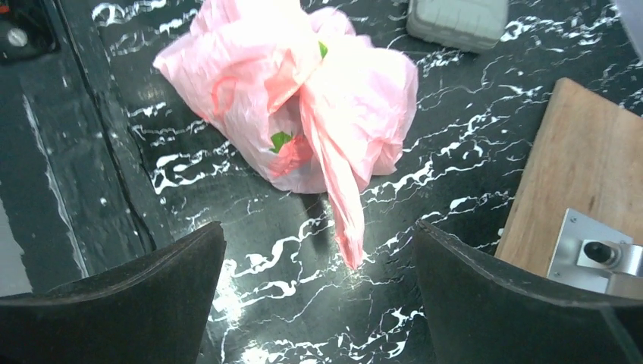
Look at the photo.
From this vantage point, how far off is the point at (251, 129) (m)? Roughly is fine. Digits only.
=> 0.29
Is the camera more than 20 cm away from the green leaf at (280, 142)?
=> Yes.
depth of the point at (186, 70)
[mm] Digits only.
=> 314
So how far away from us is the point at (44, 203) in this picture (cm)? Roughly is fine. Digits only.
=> 36
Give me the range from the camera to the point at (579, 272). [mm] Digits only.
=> 412
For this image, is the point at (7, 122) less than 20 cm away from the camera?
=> No.
